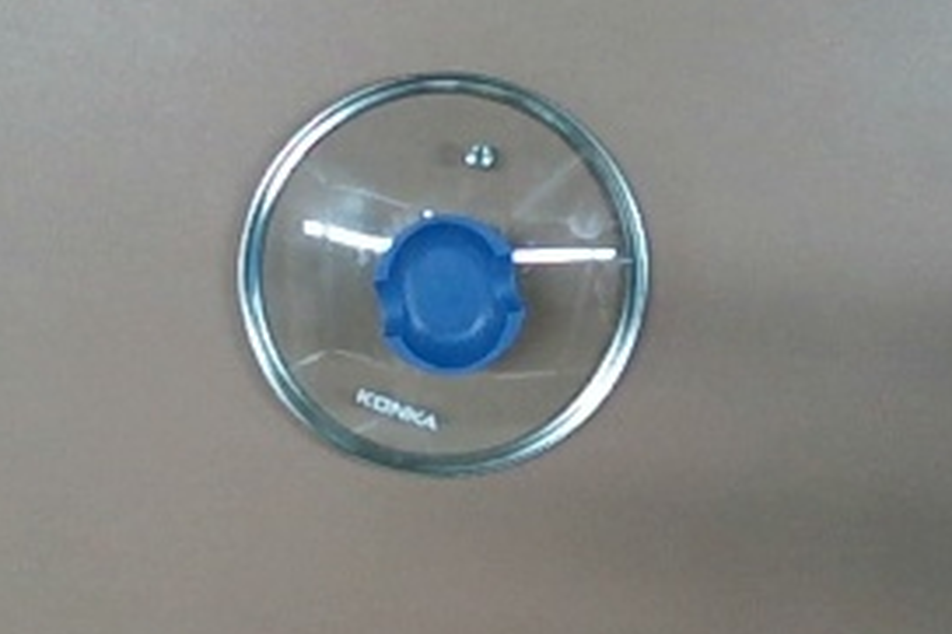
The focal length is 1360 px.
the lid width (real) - 17 centimetres.
